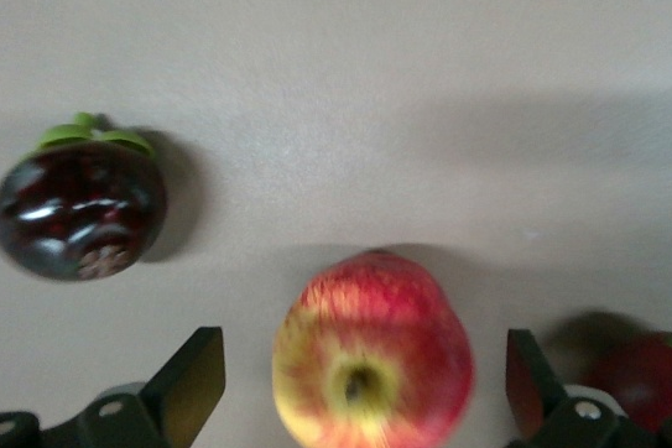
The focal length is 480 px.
If only the left half of the picture were blacked out, would the red apple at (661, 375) be mostly blacked out too?
=> No.
Were the dark maroon fruit at (82, 204) moved across to the gripper's other side, would it appear left of the gripper in the image?
=> No.
Starting at the dark maroon fruit at (82, 204) and applying the offset to the red apple twice, on which side of the red apple do you land, left or right?
=> Right.
